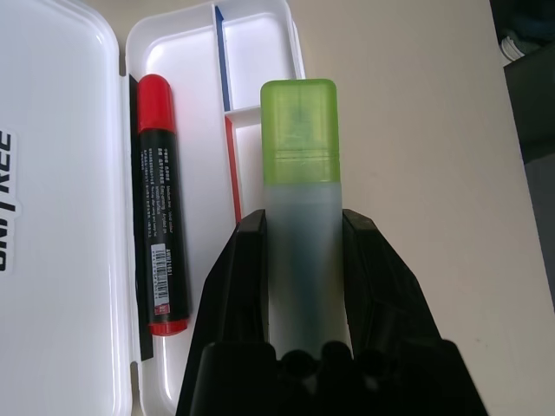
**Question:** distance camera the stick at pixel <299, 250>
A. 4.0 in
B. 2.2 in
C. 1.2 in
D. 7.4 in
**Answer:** A

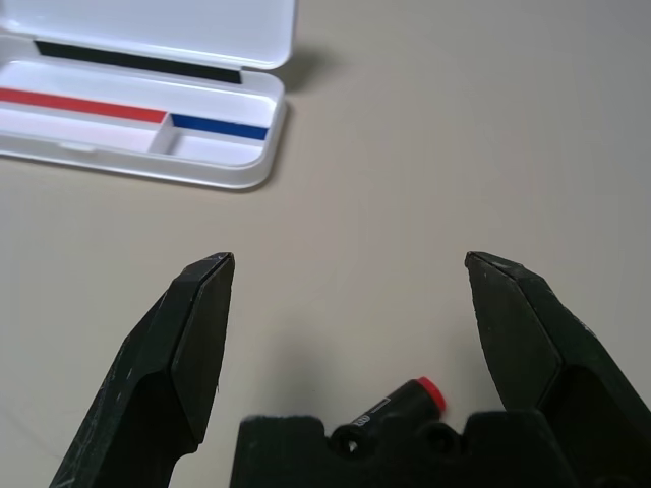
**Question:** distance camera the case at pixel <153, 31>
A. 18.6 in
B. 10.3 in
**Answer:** B

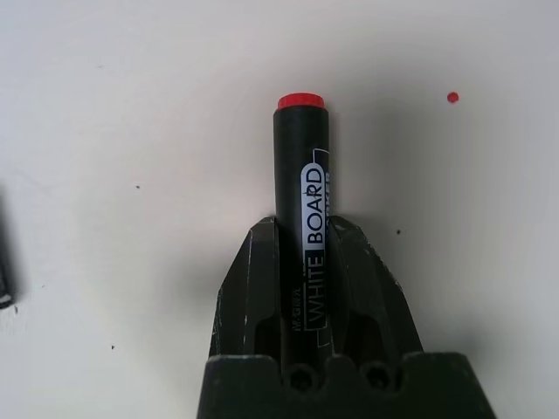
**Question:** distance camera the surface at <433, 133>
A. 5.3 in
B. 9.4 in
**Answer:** A

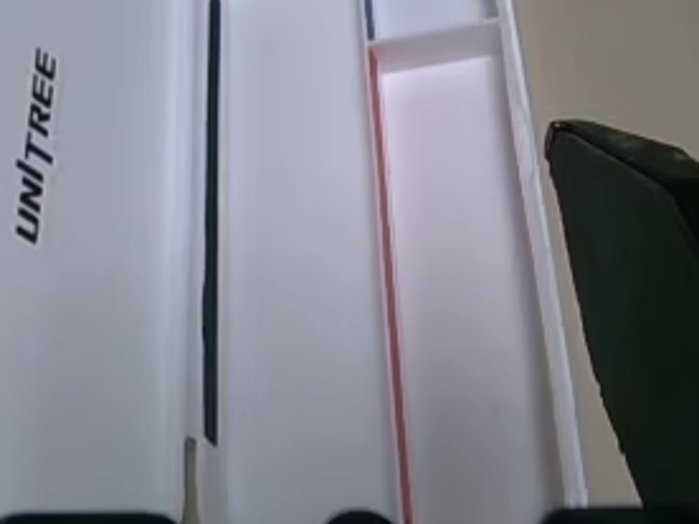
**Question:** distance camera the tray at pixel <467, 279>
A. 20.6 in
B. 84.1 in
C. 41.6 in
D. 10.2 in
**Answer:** D

